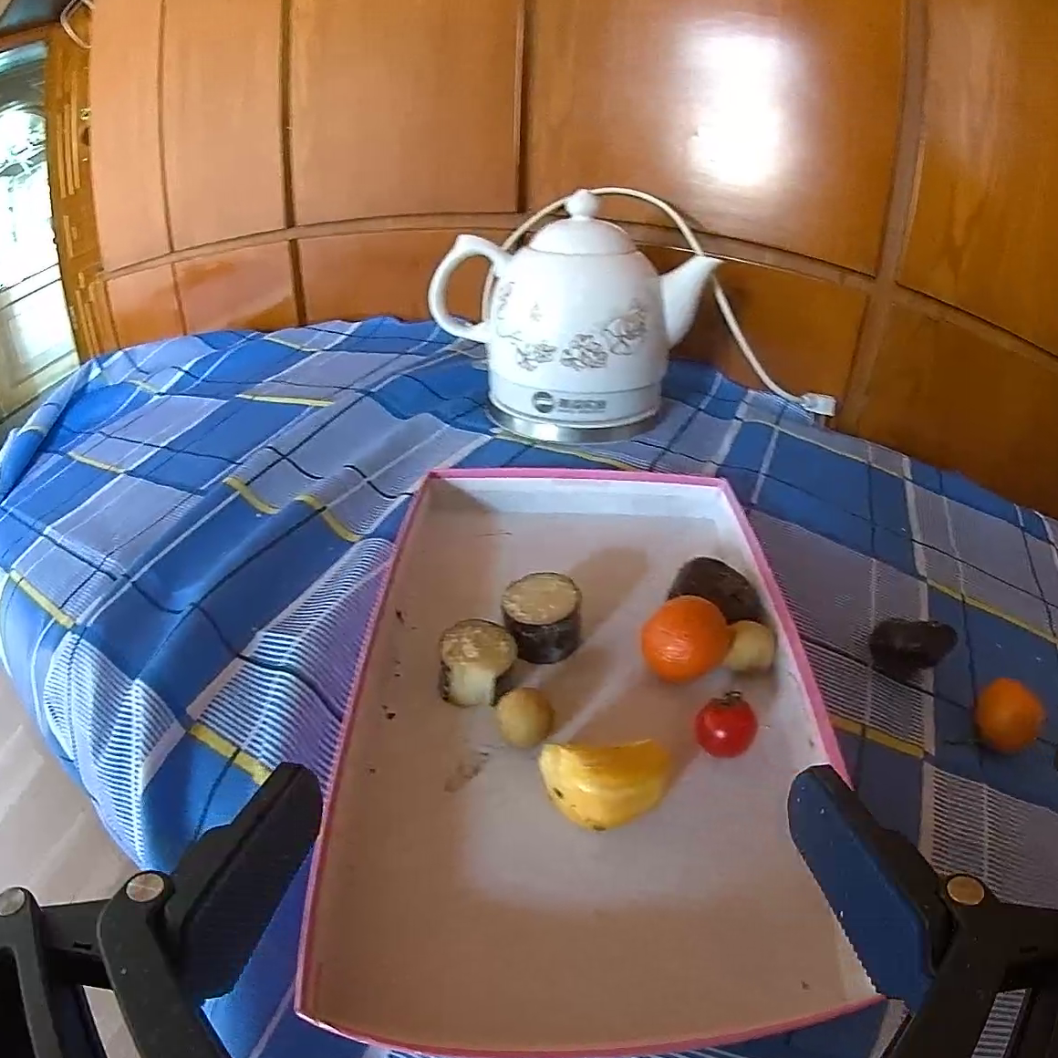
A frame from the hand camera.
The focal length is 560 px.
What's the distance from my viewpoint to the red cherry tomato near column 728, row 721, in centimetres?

Its depth is about 21.2 centimetres.

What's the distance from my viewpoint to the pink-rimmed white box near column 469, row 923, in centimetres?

Its depth is about 17.2 centimetres.

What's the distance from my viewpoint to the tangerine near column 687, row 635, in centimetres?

Its depth is about 23.4 centimetres.

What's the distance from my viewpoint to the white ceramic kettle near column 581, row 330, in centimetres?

Its depth is about 37.3 centimetres.

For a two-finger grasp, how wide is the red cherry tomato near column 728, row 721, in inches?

My estimate is 1.0 inches.

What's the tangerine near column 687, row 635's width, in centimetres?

My estimate is 4.0 centimetres.

